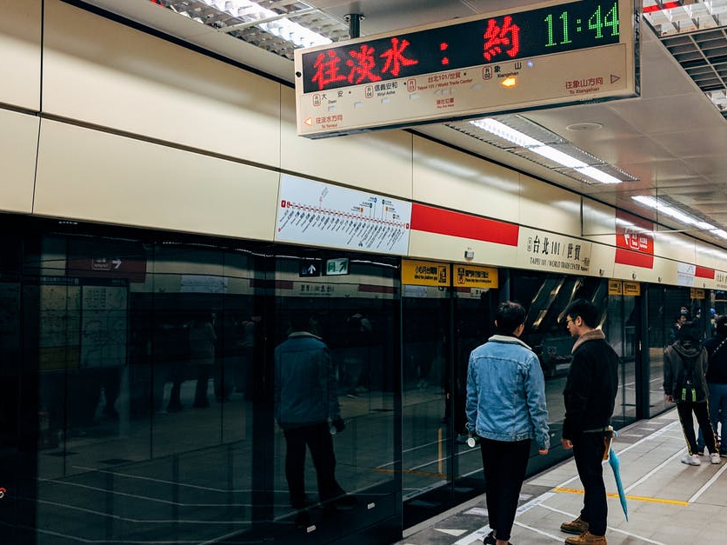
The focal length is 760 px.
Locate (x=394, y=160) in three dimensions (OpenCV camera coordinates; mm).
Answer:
(211, -766, 5170)

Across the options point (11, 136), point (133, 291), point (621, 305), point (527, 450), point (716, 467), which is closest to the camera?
point (11, 136)

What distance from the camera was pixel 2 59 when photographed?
2.78 metres

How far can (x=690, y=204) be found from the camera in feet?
28.9

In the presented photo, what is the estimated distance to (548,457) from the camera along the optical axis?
7.49 metres

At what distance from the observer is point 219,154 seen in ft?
12.2

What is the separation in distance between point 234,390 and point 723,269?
44.1 feet

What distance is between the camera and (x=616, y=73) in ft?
9.22

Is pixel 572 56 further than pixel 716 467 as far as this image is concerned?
No

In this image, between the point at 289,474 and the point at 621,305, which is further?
the point at 621,305

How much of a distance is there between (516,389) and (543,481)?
3.06 m

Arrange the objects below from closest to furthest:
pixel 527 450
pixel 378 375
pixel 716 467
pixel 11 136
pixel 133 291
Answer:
1. pixel 11 136
2. pixel 133 291
3. pixel 527 450
4. pixel 378 375
5. pixel 716 467

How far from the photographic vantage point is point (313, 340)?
4.51 meters

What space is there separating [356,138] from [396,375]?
1.67m

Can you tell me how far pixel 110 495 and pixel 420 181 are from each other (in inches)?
123

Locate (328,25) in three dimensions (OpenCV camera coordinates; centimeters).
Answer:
(-16, -115, 354)

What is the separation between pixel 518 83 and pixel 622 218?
7.03 metres

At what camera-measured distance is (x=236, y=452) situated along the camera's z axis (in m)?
3.97

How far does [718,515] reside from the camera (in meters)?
5.45

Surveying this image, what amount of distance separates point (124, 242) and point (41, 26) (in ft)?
3.10

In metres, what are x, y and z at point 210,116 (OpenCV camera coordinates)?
(-0.74, -0.75, 3.68)

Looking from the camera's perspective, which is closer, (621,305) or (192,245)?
(192,245)

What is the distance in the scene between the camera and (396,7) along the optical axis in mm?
3395
